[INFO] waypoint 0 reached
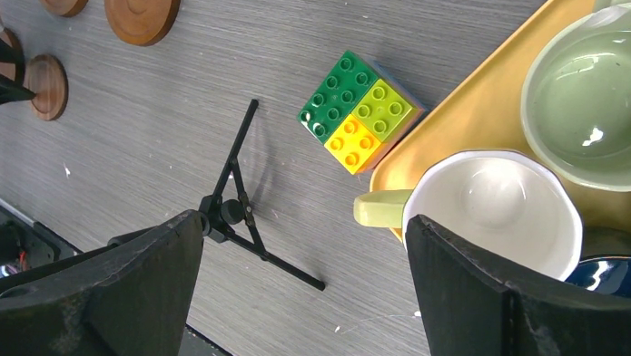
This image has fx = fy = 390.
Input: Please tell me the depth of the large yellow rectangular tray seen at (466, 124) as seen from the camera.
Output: 0.298 metres.
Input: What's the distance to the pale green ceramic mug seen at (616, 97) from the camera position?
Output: 0.251 metres.
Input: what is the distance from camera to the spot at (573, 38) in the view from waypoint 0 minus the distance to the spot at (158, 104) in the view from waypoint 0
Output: -0.240 metres.
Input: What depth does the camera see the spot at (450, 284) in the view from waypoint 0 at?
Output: 0.105 metres.
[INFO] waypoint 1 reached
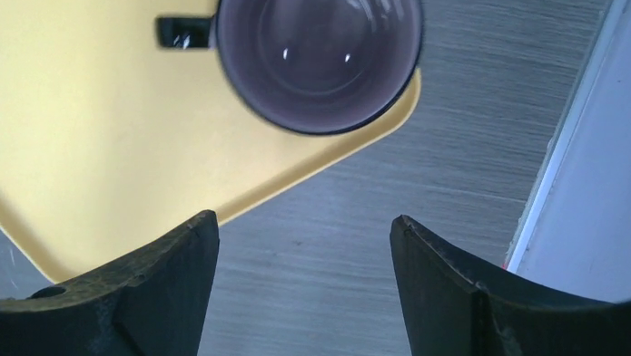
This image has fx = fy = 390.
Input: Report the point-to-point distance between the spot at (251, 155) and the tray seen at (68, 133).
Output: 0.127 metres.
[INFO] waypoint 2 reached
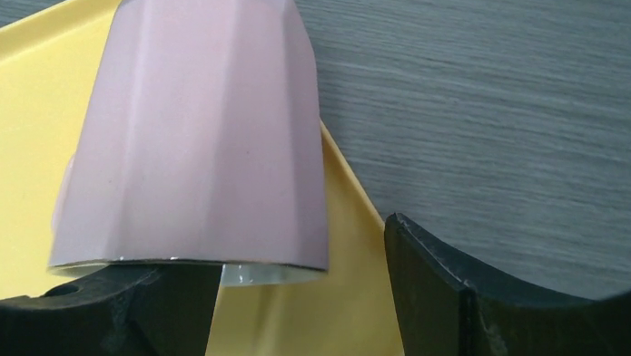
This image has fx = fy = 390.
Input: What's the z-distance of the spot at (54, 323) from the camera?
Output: 0.051 metres.
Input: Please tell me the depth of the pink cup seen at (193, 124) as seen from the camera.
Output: 0.106 metres.
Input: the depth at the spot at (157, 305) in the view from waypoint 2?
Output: 0.085 metres.
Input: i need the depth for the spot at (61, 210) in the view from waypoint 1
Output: 0.286 metres.
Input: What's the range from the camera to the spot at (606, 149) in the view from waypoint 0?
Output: 0.257 metres.
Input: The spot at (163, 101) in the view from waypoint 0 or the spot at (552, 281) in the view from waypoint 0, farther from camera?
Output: The spot at (163, 101) in the view from waypoint 0.
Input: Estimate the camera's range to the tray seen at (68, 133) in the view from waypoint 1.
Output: 0.266 metres.
